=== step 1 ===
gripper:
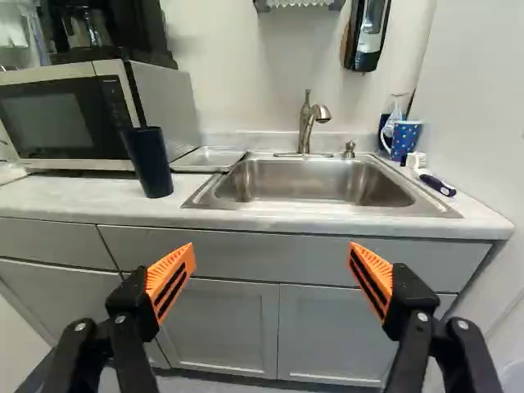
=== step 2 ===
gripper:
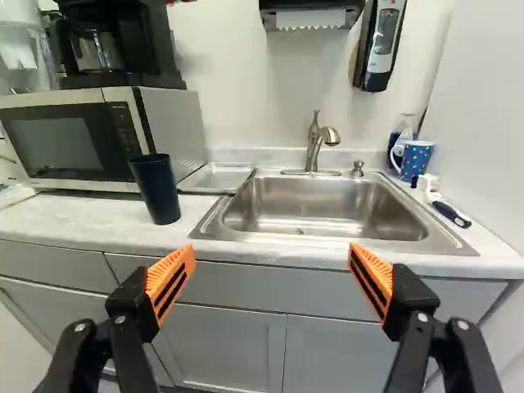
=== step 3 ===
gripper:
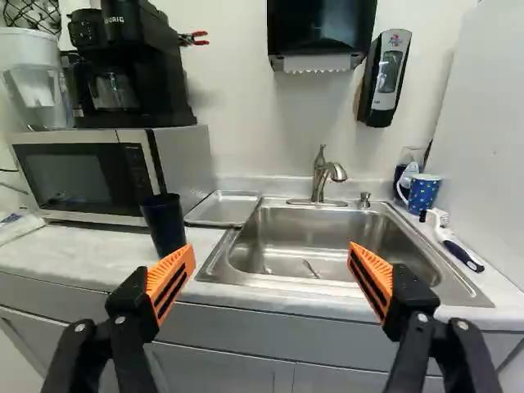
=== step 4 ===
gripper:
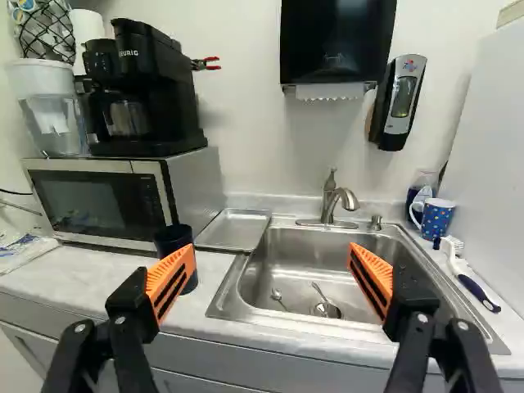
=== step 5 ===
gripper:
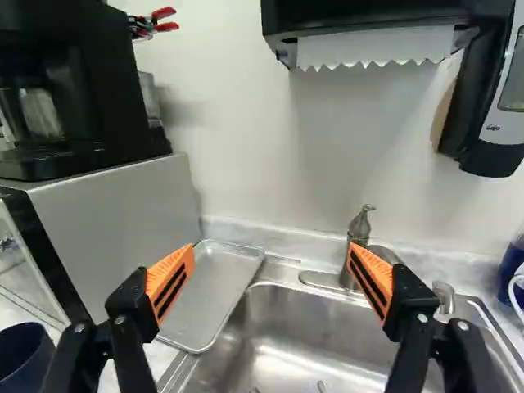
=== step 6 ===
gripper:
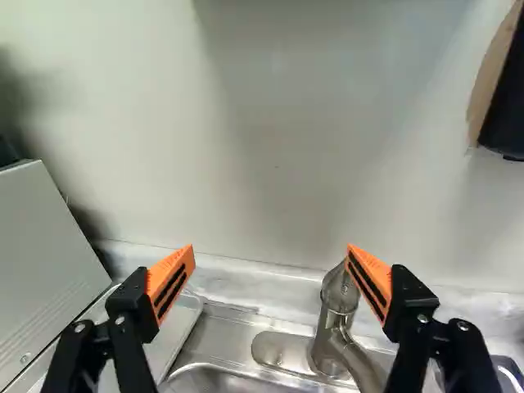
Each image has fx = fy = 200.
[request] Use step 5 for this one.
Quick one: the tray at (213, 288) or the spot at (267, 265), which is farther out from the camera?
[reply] The spot at (267, 265)
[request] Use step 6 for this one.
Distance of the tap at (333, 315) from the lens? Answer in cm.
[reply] About 24.5 cm
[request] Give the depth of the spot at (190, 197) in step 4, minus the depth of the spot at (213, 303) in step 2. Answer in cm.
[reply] 14.5 cm
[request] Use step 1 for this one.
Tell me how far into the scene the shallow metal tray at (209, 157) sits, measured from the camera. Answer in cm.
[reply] About 76.6 cm
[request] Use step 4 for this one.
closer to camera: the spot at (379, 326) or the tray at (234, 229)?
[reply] The spot at (379, 326)
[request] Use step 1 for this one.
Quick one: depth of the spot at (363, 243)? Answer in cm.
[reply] About 42.6 cm
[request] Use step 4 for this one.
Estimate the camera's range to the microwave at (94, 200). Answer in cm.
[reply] About 57.4 cm
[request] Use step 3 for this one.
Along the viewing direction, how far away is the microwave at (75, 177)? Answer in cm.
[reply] About 56.9 cm
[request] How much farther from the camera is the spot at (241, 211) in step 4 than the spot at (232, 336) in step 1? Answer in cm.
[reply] 26.6 cm
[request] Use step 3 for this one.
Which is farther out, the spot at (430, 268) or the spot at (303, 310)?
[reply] The spot at (430, 268)
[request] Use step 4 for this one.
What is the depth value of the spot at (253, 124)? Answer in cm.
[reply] About 82.3 cm
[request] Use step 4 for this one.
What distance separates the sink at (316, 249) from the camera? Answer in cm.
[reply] About 80.3 cm
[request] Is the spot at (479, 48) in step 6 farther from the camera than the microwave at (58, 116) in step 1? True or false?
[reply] False
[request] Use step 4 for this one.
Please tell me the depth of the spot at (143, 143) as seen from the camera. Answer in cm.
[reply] About 55.4 cm
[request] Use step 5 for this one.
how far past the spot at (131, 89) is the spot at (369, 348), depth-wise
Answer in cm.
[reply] About 6.9 cm
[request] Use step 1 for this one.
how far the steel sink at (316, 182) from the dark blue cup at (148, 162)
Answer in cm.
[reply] About 60.6 cm
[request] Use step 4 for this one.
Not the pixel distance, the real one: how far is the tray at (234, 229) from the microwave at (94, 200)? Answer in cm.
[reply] About 44.5 cm
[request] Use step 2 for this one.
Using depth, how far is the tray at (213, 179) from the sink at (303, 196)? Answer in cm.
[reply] About 36.4 cm
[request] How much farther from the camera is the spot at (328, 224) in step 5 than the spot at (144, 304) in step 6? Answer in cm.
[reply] 46.3 cm
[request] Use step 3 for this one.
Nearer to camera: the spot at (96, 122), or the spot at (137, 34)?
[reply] The spot at (137, 34)
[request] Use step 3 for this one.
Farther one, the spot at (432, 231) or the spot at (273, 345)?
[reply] The spot at (432, 231)
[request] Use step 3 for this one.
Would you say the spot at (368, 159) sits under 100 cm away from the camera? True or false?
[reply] True
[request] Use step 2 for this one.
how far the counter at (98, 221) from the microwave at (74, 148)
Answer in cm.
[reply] About 23.6 cm
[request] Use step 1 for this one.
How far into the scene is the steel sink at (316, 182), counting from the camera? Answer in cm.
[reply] About 82.5 cm
